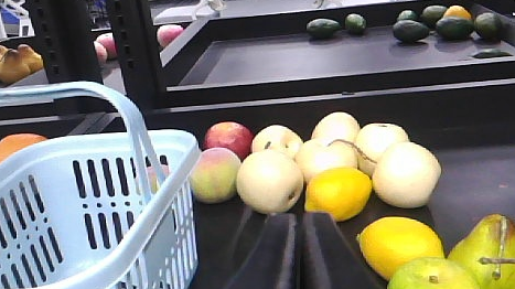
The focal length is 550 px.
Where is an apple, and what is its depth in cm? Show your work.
Pixel: (269, 178)
Endpoints: (242, 162), (296, 200)
Size in the image = sqrt((296 - 242)**2 + (200 - 162)**2) = 66 px
Actual size ~ 8.4 cm
Distance = focal length * actual size / size in the image = 550 * 8.4 / 66 = 70.0 cm
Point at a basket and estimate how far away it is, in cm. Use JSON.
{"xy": [71, 260], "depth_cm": 62.3}
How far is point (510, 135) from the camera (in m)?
0.849
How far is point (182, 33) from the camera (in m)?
1.515
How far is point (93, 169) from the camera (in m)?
0.613
